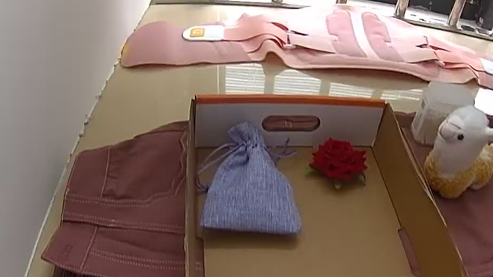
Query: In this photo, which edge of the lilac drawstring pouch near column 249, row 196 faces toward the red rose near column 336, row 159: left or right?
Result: right
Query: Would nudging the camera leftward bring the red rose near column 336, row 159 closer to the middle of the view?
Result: no
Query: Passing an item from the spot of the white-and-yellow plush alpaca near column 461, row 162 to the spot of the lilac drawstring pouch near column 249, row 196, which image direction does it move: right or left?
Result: left
